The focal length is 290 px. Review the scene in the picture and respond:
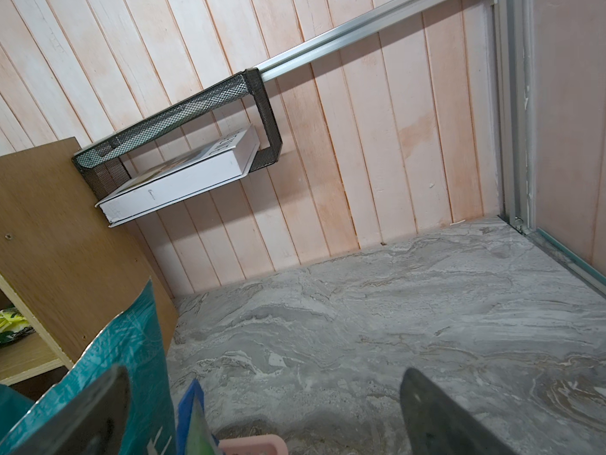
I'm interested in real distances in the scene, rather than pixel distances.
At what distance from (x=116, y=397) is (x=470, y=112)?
0.613 metres

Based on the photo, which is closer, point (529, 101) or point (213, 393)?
point (213, 393)

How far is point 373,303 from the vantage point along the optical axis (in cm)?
49.6

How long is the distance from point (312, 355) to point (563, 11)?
1.745 ft

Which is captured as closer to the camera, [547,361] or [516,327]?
[547,361]

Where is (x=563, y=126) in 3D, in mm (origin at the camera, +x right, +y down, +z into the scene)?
(359, -133, 458)

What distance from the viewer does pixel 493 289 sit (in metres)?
0.458

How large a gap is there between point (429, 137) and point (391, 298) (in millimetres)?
278

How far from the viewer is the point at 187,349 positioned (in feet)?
1.740

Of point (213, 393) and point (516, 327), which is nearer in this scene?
point (516, 327)

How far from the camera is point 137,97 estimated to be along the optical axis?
523mm

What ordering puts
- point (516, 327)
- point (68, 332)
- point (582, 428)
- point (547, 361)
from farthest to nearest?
point (516, 327) → point (547, 361) → point (68, 332) → point (582, 428)

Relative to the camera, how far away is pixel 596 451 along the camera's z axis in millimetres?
290

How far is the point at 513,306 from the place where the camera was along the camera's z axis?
0.426m

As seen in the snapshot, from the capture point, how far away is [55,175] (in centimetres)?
37.9

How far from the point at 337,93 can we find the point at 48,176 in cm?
47.9

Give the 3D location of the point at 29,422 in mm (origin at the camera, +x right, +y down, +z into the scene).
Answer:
(-133, 89, 126)

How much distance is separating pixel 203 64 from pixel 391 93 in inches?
13.39

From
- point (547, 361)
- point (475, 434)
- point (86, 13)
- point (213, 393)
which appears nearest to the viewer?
point (475, 434)

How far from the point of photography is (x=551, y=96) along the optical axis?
1.515ft

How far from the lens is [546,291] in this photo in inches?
17.01

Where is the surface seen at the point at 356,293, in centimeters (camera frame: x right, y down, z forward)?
(8.7, 10.7, 52.8)

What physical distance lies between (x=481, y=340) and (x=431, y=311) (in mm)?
68
